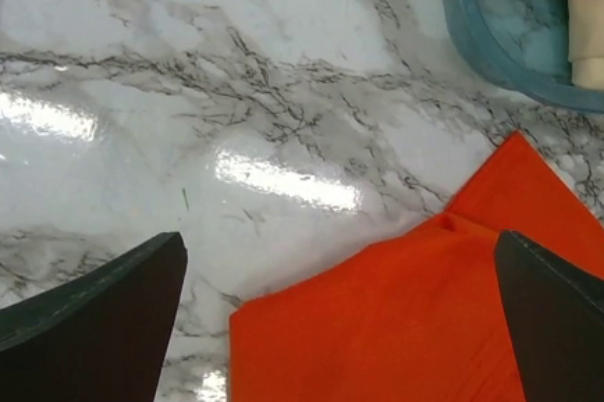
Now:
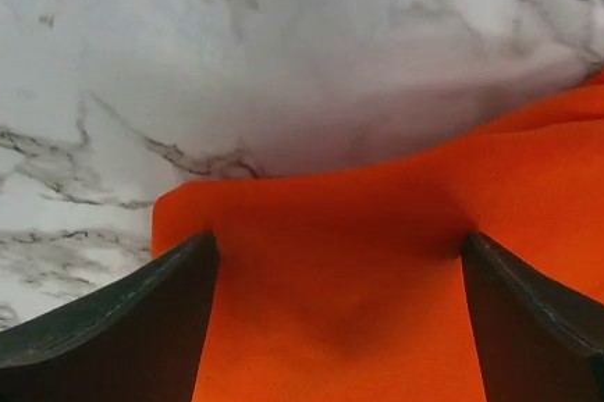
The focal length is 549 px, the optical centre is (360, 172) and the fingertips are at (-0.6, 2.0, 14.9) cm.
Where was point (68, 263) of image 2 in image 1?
[185, 379]
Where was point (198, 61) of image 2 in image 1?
[242, 250]
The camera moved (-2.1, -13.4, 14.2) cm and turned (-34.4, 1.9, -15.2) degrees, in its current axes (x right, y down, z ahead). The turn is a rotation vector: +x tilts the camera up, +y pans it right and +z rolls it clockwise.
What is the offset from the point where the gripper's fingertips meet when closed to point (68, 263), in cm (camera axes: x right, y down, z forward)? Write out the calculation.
Same point in image 1: (185, 379)
Lens distortion: small
Corrected for the turn = (185, 379) rotated by (34.4, -1.9, 15.2) degrees = (163, -14)
Shift in y = -14 - 263 = -277 px
Pixels from centre = -14 - 172 = -186 px
Depth = (focal length * move down - pixels from centre * move ahead) / shift = (549 * (-13.4) - (-186) * 14.2) / (-277) = (-7356.6 - (-2641.2)) / (-277) = -4715.4 / (-277) = 17.0 cm
Right of the camera = (x - centre x) * depth / focal length = (68 - 360) * 17.0 / 549 = -9.0 cm
Down from the camera = (y - centre y) * depth / focal length = (263 - 172) * 17.0 / 549 = 2.8 cm
From the fingertips = (right, down, depth) - fingertips = (-9.0, 2.8, 17.0) - (-0.6, 2.0, 14.9) = (-8.4, 0.8, 2.1) cm
If I closed now, would that point be between the fingertips? no
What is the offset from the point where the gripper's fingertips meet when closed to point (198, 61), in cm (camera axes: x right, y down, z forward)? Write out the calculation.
Same point in image 1: (242, 250)
Lens distortion: small
Corrected for the turn = (242, 250) rotated by (34.4, -1.9, 15.2) degrees = (237, -140)
Shift in y = -140 - 61 = -201 px
Pixels from centre = -140 - 172 = -312 px
Depth = (focal length * move down - pixels from centre * move ahead) / shift = (549 * (-13.4) - (-312) * 14.2) / (-201) = (-7356.6 - (-4430.4)) / (-201) = -2926.2 / (-201) = 14.6 cm
Right of the camera = (x - centre x) * depth / focal length = (198 - 360) * 14.6 / 549 = -4.3 cm
Down from the camera = (y - centre y) * depth / focal length = (61 - 172) * 14.6 / 549 = -3.0 cm
From the fingertips = (right, down, depth) - fingertips = (-4.3, -3.0, 14.6) - (-0.6, 2.0, 14.9) = (-3.7, -5.0, -0.3) cm
If I closed now, would that point be between the fingertips? no
